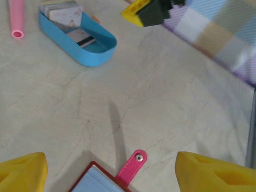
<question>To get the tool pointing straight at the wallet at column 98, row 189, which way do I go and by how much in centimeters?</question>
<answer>1.5 centimeters left, 14.0 centimeters down</answer>
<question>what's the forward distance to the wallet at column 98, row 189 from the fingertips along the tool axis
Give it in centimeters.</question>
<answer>8.6 centimeters</answer>
